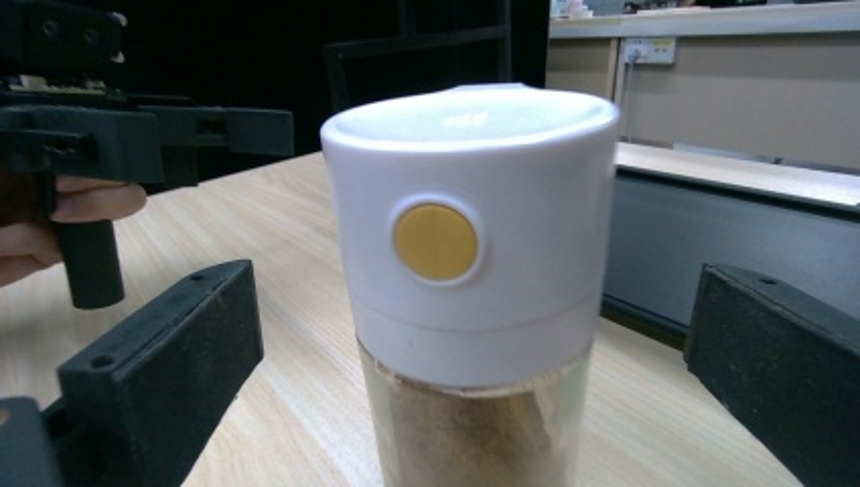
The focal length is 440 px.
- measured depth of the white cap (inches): 3
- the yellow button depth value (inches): 3
